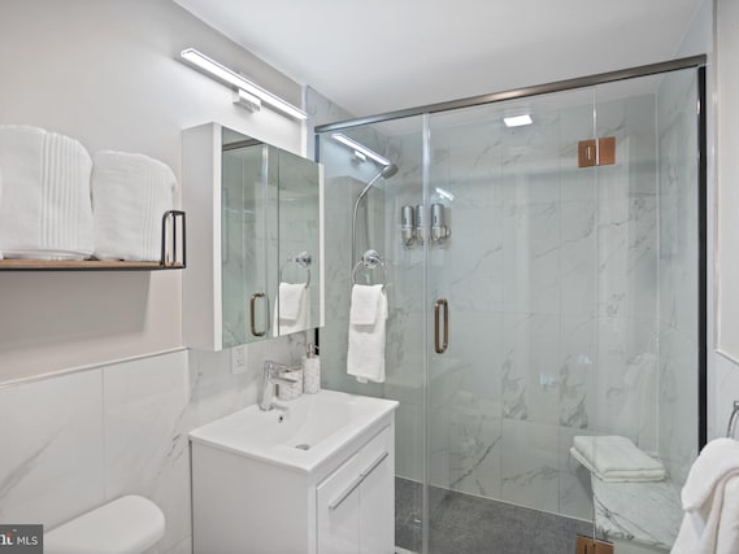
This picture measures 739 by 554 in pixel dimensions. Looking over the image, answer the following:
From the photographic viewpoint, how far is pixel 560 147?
1.83 meters

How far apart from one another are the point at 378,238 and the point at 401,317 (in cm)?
42

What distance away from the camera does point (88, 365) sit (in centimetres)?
124

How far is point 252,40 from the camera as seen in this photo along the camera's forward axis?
1.81 m

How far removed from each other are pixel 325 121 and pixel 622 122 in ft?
4.85

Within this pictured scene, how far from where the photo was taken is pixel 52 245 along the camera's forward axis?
99 cm

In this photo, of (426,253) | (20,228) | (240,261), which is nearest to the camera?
(20,228)

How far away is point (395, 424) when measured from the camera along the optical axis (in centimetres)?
218

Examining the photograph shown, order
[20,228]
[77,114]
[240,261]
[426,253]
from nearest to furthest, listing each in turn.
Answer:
[20,228], [77,114], [240,261], [426,253]

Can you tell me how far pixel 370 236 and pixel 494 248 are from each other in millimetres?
614

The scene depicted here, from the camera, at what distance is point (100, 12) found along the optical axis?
129cm

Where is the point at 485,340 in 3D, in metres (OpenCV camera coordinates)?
(0.57, 0.32, 2.07)

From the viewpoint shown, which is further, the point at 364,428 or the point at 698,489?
the point at 364,428

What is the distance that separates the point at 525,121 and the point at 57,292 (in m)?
1.89

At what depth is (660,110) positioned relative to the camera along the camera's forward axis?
1.72 metres

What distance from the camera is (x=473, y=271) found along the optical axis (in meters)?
2.03

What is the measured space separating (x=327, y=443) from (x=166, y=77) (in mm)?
1442

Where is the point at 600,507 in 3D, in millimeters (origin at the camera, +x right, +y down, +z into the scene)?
(959, 959, 1728)

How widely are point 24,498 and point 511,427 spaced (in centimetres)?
188

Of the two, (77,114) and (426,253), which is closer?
(77,114)

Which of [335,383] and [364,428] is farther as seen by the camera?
[335,383]

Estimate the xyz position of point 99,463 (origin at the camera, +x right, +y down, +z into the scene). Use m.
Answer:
(-0.82, 0.56, 1.26)

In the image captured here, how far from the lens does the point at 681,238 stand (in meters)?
1.66
